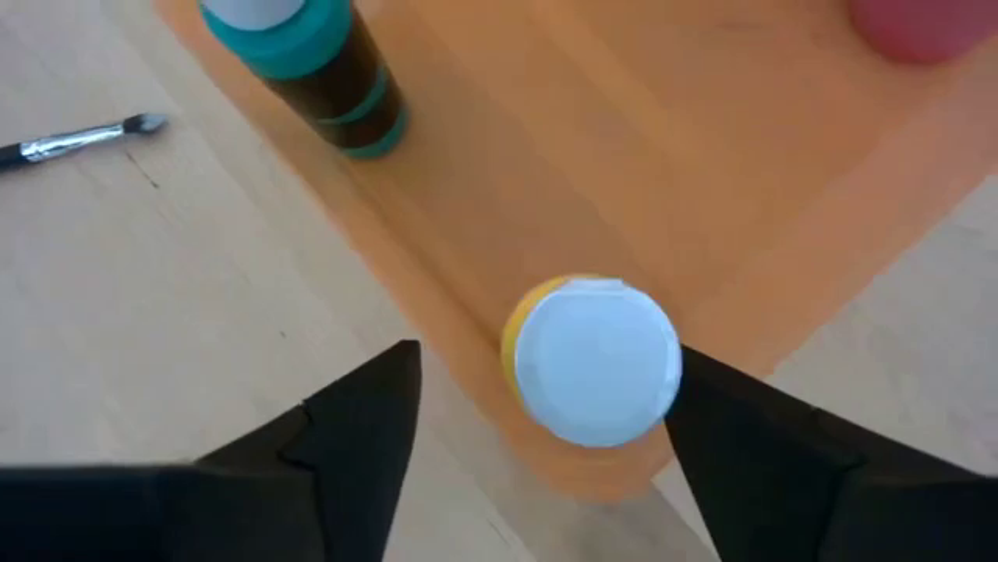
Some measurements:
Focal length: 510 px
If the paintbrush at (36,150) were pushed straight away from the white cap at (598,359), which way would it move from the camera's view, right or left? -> left
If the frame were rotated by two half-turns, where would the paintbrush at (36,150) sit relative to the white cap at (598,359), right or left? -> left
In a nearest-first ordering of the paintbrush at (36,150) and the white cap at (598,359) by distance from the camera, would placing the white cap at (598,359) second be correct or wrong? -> wrong
